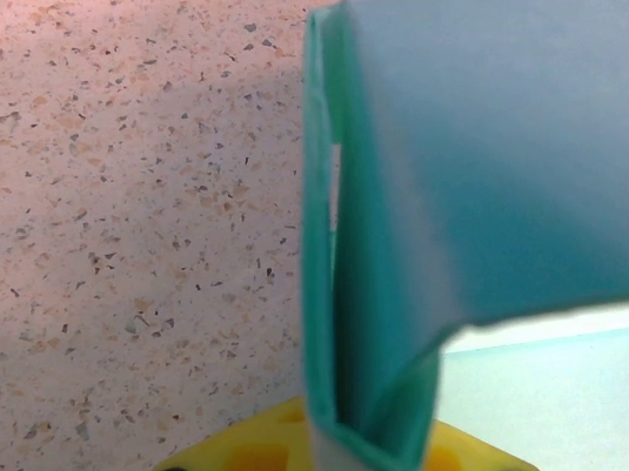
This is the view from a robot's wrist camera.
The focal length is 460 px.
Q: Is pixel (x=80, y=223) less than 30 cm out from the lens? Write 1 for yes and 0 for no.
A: 1
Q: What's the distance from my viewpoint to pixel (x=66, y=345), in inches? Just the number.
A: 4.9
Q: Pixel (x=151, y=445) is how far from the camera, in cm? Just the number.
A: 11.6
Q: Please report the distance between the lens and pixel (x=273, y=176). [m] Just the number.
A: 0.147
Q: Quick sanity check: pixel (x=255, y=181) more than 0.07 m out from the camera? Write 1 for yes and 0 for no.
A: 1
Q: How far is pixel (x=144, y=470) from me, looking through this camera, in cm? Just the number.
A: 11.4
